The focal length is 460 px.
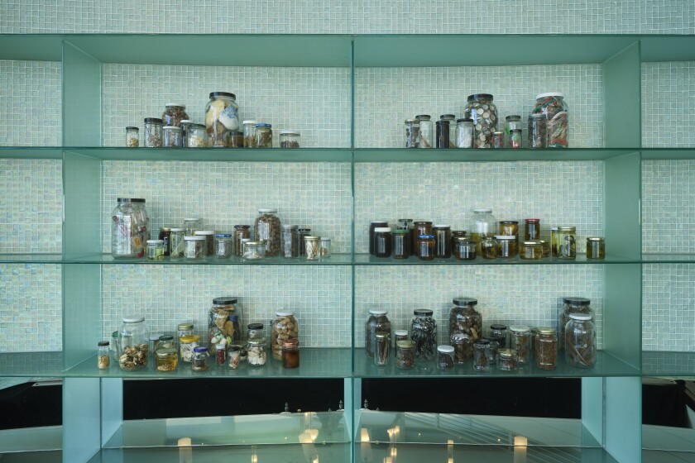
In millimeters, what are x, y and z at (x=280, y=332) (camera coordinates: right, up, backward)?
(-278, -417, -1903)

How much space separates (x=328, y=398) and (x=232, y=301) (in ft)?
1.95

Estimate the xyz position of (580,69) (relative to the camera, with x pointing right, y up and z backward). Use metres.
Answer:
(1.02, 0.71, -2.03)

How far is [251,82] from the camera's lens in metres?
2.02

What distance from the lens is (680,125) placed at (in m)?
2.02

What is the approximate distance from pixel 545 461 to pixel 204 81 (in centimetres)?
216

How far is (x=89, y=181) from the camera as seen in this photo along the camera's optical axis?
1910 mm

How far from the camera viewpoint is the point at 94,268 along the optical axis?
6.45ft

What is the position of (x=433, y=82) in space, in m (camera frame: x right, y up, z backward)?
(0.38, 0.66, -2.03)

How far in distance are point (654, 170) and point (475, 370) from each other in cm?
120

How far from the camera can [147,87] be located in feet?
6.60

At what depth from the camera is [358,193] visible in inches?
79.7

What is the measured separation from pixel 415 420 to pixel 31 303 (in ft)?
5.77

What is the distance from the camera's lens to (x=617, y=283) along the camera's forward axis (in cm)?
189

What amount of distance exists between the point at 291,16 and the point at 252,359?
4.80 ft

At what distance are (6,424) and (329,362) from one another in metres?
1.42

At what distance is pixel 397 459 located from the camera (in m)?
1.90

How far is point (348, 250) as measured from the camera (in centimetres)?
205
